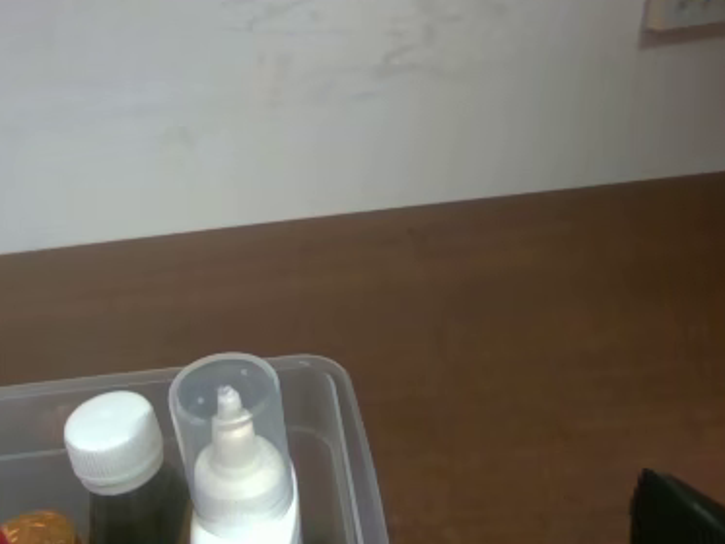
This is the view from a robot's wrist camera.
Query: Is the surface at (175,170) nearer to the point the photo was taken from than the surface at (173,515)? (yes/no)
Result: no
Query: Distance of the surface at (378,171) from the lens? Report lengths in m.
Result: 0.620 m
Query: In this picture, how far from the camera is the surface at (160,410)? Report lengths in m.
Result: 0.251 m
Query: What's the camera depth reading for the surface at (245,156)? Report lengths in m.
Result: 0.596 m
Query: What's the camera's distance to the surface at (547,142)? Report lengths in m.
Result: 0.627 m
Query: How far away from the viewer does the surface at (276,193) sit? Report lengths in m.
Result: 0.617 m
